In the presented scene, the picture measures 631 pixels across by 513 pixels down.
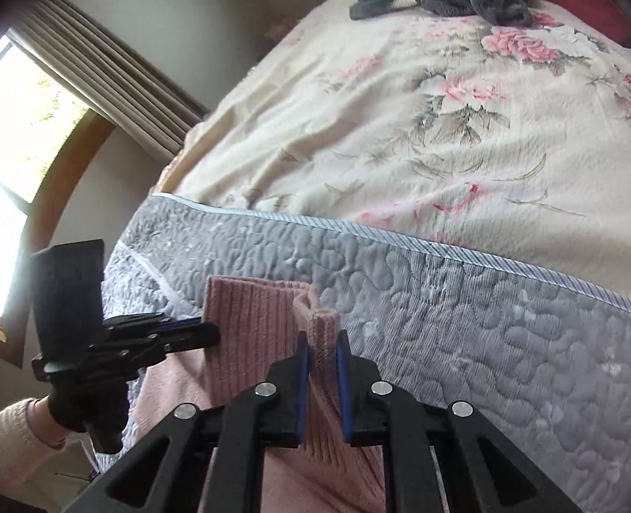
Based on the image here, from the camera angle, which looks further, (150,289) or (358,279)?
(150,289)

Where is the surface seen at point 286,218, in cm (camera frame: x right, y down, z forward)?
(-3.3, -4.3, 29.6)

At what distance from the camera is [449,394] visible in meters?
0.15

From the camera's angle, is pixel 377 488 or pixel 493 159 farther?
pixel 493 159

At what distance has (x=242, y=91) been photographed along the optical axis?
0.66m

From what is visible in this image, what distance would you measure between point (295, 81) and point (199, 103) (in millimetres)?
860

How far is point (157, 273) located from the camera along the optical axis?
41.7cm

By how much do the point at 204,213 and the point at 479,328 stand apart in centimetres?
43.5

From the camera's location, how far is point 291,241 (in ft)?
0.90

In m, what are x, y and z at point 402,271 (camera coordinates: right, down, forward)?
(0.075, 0.013, 0.216)

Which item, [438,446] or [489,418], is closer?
[438,446]

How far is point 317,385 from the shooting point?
0.11 m

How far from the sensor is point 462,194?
0.623ft

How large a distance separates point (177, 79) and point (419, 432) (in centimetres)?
144.5

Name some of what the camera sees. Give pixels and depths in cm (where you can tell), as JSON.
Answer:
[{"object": "pink garment", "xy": [258, 322], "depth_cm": 15.5}, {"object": "curtained window", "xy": [30, 121]}]

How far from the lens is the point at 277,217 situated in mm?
305

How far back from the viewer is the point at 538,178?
17.0 cm

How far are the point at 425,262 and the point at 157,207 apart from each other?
586 millimetres
